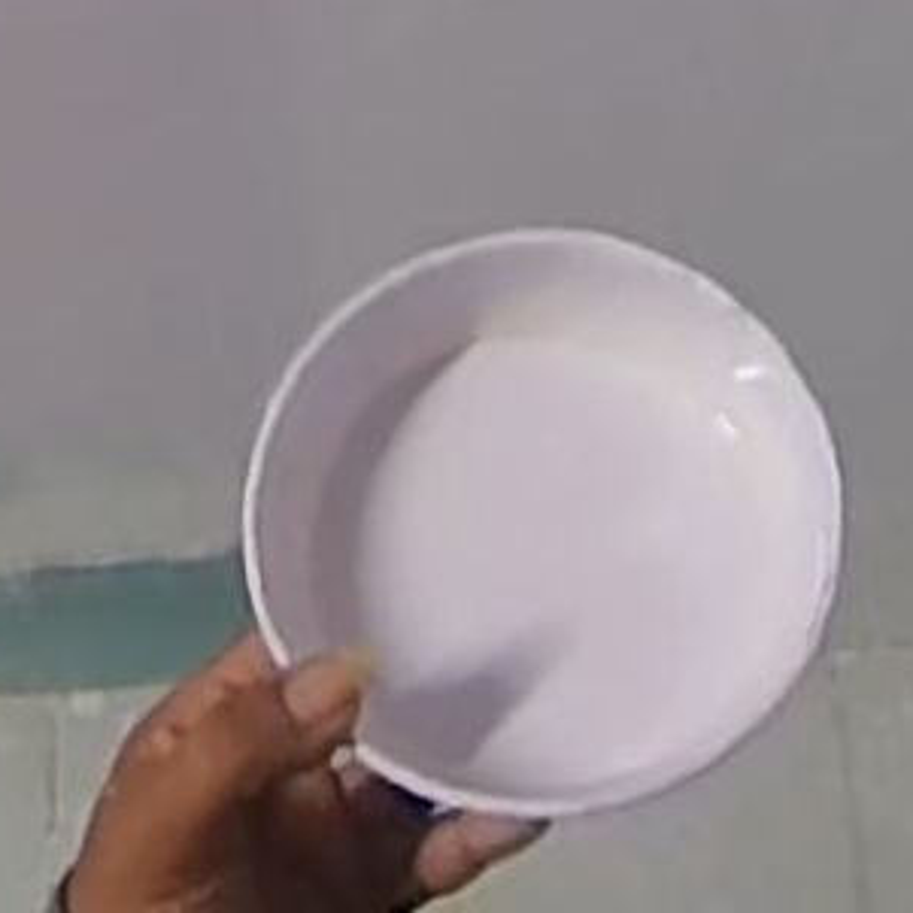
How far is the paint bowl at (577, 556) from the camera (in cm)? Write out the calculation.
Opposite edges: (242, 522), (842, 522)
Real span: about 14.5 cm
Apparent span = 842 - 242 = 600 px
Focal length: about 2140 px
Depth = focal length * real span / apparent span = 2140 * 14.5 / 600 = 51.7 cm
